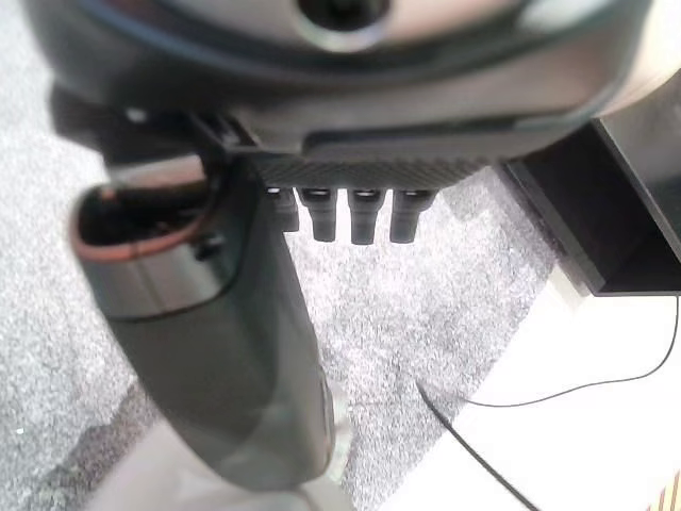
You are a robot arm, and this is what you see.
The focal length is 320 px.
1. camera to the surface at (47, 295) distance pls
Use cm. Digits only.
46
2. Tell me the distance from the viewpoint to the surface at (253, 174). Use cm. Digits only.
6
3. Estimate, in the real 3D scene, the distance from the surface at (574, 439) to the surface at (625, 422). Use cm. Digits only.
16
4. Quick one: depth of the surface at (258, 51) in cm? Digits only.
4
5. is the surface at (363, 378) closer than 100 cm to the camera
Yes.
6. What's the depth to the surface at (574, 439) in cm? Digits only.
68
